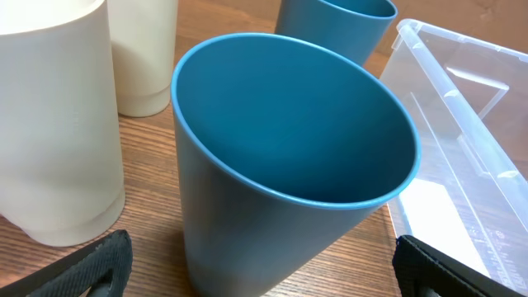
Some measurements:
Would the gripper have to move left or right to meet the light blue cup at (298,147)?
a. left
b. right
b. right
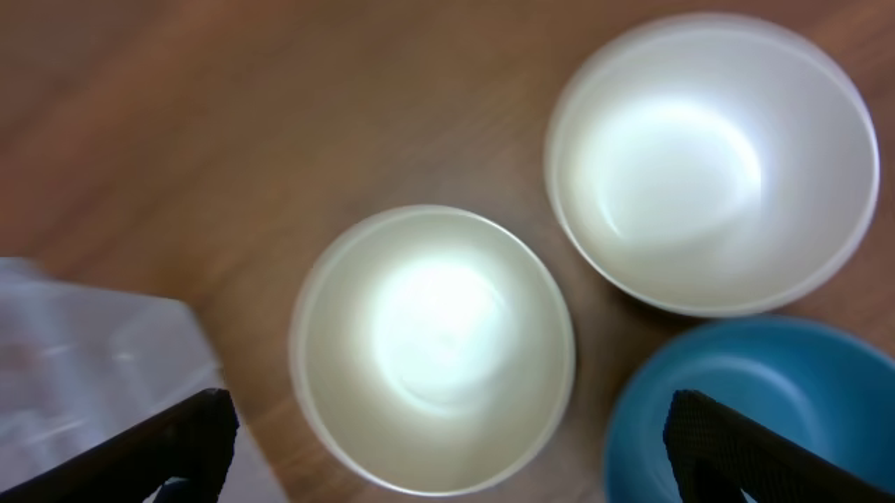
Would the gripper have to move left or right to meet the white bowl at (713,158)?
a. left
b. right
b. right
